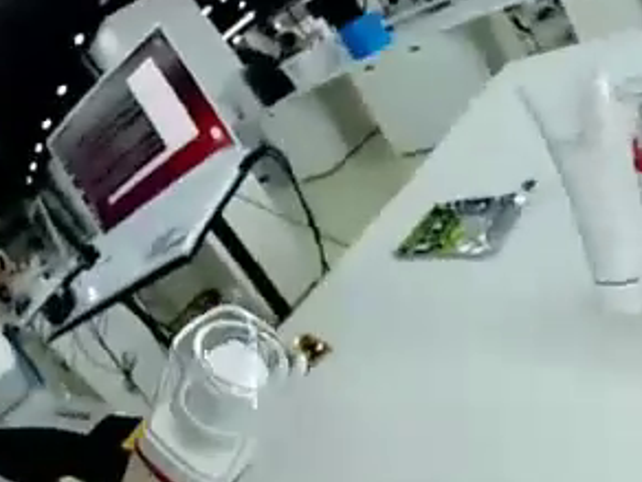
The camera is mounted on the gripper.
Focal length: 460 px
Given the monitor at (157, 135) and the surface at (335, 146), return the one closer to the camera.
monitor at (157, 135)
Of the surface at (511, 152) and the surface at (456, 461), which one is farther from the camera?
surface at (511, 152)
The surface at (284, 252) farther than the surface at (350, 469) by? Use meters. Leave out the unit.
2.006
I want to know how far the surface at (555, 296) is from the camera. Use meters. Leave out the unit.
0.367
What's the camera's distance to the surface at (423, 82)? Use meters. Leave out the unit.
2.818
